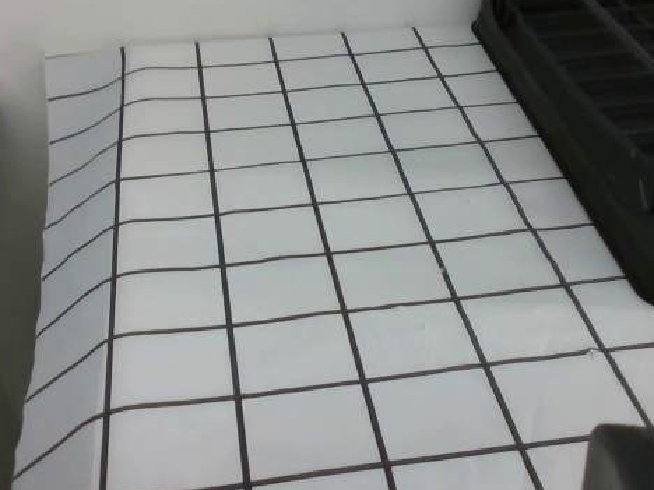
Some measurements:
Q1. Which is at less depth: point <355, 339> or point <324, 25>? Tell me briefly.
A1. Point <355, 339> and point <324, 25> differ in depth, and the closer of them is point <355, 339>.

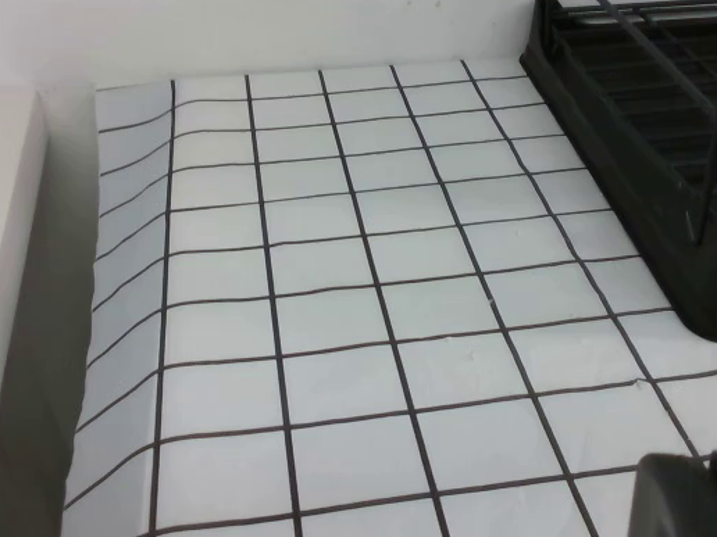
Q2. Which is at less depth: point <167, 391> or point <221, 518>? Tell me briefly.
A2. Point <167, 391> and point <221, 518> differ in depth, and the closer of them is point <221, 518>.

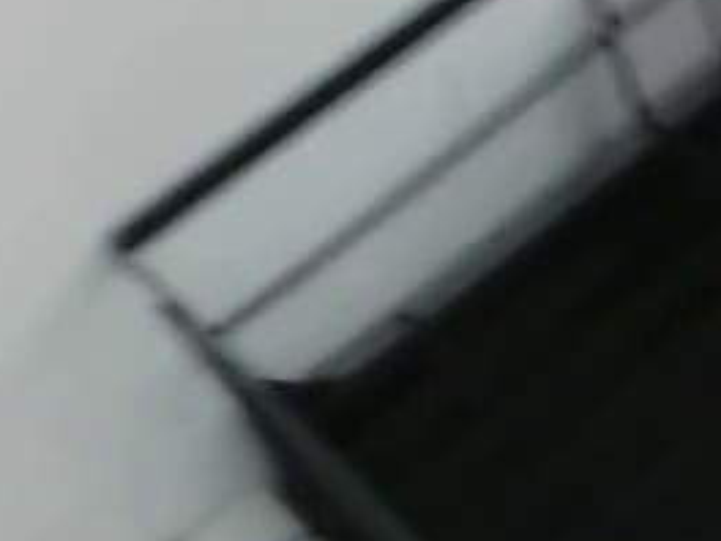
Q3. Which is at less depth: point <394, 394> or point <96, 260>? Tell me briefly.
A3. Point <394, 394> and point <96, 260> differ in depth, and the closer of them is point <96, 260>.

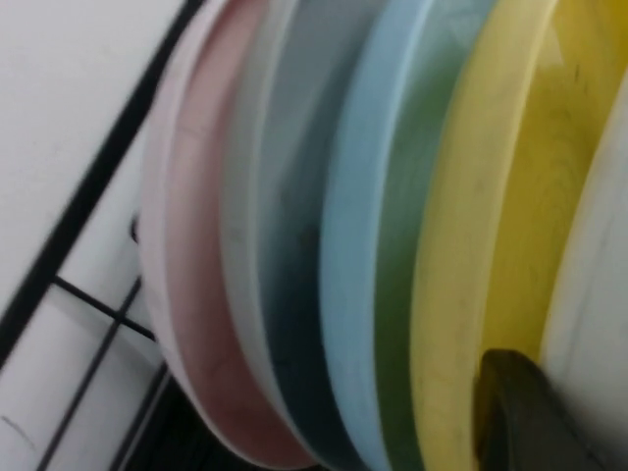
Q4. Which is at less depth: point <80, 85> or point <78, 428>? Tell me briefly.
A4. Point <80, 85> and point <78, 428> differ in depth, and the closer of them is point <80, 85>.

